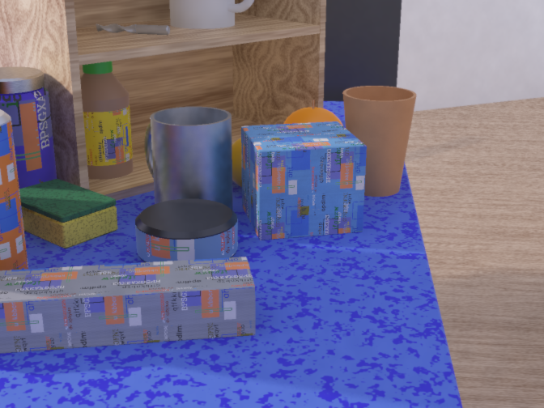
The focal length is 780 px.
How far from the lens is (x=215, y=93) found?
3.426 feet

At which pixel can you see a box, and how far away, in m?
(303, 180), 0.678 m

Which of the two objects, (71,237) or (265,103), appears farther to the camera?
(265,103)

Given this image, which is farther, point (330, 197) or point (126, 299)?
point (330, 197)

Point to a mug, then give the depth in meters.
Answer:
[190,154], 0.684 meters

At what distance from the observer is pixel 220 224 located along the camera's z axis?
0.63 meters

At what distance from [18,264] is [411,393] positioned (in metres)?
0.31

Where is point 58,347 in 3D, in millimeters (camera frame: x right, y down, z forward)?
(-141, 95, 516)

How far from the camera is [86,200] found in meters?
0.70

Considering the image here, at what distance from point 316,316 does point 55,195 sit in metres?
0.29

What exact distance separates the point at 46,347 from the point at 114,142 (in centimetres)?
33.5

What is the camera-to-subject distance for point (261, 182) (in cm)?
67.0

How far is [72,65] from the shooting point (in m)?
0.71

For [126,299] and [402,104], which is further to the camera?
[402,104]

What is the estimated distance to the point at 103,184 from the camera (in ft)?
2.63

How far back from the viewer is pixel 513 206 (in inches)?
101.58

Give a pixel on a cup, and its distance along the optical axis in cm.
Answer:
[380, 133], 76.7 cm

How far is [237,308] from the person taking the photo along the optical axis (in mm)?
525

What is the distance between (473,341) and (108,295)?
4.576 ft

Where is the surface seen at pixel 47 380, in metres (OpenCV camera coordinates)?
(-0.138, 0.109, 0.483)
